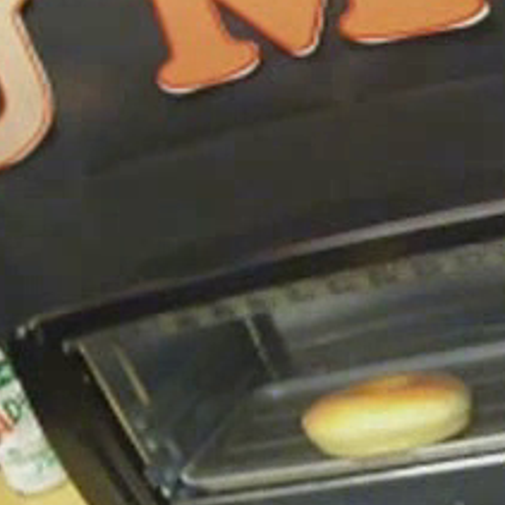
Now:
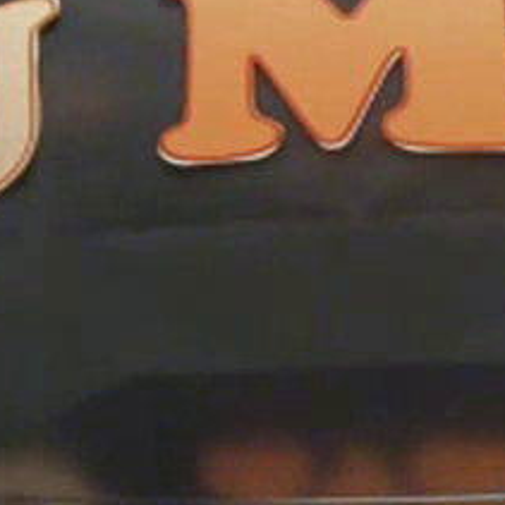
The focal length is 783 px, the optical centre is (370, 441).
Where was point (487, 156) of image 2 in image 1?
[439, 36]
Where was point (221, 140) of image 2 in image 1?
[209, 65]
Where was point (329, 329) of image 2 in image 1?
[345, 204]
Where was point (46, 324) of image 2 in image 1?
[103, 252]
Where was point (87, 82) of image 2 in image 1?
[75, 44]
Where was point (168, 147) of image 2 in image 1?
[167, 80]
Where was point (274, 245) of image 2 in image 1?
[279, 143]
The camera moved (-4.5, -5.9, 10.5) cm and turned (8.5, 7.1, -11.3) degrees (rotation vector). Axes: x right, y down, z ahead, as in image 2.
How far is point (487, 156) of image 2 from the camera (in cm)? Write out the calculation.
Match in image 1: (439, 36)
Lens distortion: too large to triangulate
Depth ≈ 66.4 cm
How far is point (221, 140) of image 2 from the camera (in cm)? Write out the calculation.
Match in image 1: (209, 65)
Lens distortion: too large to triangulate
Depth ≈ 68.5 cm
